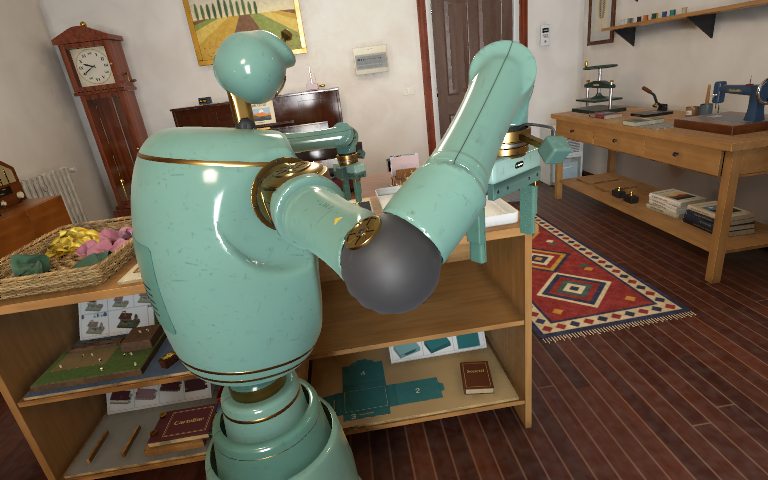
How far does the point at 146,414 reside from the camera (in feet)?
5.743

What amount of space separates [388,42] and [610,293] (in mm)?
3016

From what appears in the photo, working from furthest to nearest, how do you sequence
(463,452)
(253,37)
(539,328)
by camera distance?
(539,328)
(463,452)
(253,37)

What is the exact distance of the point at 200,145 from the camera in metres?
0.675

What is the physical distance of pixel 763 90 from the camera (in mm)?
2209

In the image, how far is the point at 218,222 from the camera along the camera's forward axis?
67.1 centimetres

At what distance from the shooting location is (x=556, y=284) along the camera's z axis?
2.600 meters

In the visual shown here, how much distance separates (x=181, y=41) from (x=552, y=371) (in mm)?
4052

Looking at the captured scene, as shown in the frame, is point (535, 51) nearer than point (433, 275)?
No

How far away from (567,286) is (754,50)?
70.48 inches

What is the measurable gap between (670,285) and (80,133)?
191.70 inches

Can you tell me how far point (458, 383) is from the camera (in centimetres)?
170.2

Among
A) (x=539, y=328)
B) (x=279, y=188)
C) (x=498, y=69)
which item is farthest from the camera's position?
(x=539, y=328)

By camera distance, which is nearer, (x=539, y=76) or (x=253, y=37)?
(x=253, y=37)

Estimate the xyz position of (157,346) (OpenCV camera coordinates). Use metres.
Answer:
(-0.803, 0.378, 1.544)

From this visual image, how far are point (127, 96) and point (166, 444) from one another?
3.443 metres

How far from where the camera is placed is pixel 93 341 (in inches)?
65.50

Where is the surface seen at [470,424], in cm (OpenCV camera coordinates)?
(33.4, 71.3, 168.4)

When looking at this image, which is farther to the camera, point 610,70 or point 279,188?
point 610,70

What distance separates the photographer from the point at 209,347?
757 mm

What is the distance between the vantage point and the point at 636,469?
1.424 metres

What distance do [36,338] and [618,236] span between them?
3345 mm

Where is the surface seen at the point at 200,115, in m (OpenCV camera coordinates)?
(-1.618, -1.098, 3.839)
